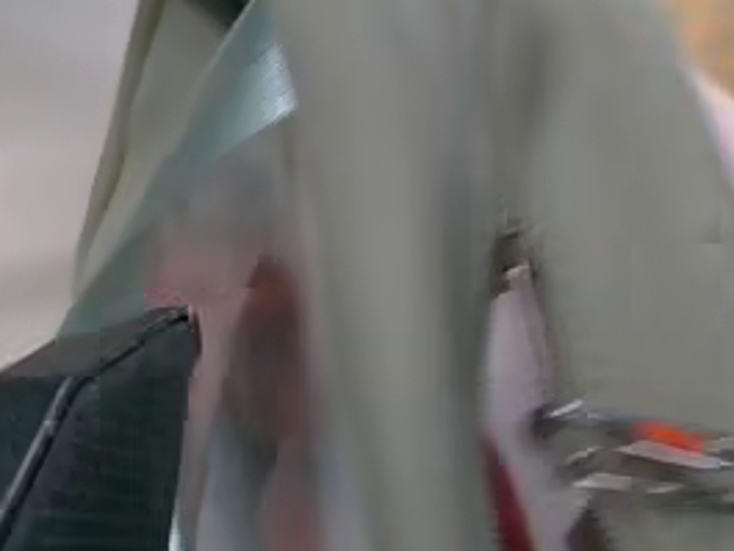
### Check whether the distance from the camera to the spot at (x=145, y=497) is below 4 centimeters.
No

